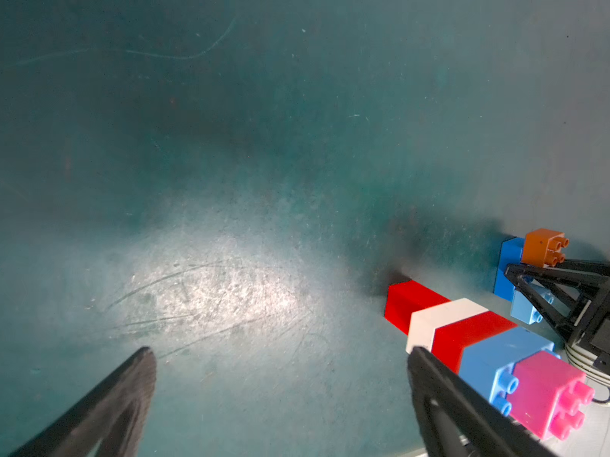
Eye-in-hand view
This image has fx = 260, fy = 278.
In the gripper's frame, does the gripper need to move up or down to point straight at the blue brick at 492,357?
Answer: down
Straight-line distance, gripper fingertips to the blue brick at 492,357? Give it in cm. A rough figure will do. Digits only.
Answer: 14
